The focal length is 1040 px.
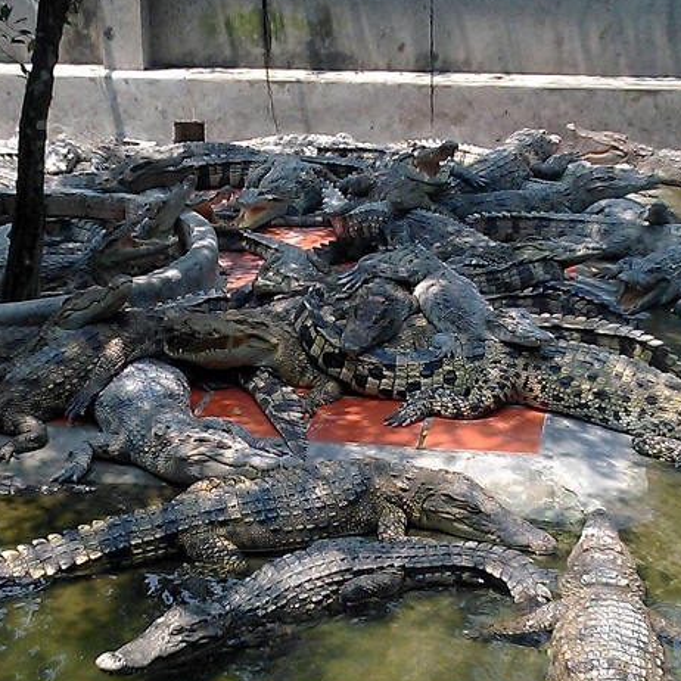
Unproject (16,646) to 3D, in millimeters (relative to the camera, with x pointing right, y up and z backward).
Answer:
(-1155, -1092, -3672)

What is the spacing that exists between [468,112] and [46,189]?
4.89m

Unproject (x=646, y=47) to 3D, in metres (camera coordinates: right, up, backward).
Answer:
(3.23, 3.11, -11.20)

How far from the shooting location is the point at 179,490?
479 cm

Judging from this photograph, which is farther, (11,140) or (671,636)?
(11,140)

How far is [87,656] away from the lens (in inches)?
143

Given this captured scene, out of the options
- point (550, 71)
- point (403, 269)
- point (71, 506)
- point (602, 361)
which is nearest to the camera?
point (71, 506)

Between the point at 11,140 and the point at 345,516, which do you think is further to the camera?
the point at 11,140

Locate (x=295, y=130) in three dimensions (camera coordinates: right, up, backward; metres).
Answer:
(-0.52, 2.42, -11.95)

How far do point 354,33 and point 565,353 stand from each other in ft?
23.7

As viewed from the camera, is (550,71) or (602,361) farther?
(550,71)

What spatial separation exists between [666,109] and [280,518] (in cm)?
820

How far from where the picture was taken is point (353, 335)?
19.0 feet

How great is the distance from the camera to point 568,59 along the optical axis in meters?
11.4

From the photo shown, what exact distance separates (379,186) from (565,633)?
18.6ft

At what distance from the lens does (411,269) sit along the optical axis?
661 centimetres

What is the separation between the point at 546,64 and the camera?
1152 cm

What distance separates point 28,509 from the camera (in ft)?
15.1

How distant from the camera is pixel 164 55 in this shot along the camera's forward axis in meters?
12.3

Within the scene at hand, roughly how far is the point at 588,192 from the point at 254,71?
14.8 ft

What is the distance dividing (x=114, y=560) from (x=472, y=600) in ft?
4.59

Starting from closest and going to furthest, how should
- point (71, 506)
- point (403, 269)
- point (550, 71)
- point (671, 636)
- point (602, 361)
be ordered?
point (671, 636)
point (71, 506)
point (602, 361)
point (403, 269)
point (550, 71)

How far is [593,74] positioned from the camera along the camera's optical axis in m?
11.4
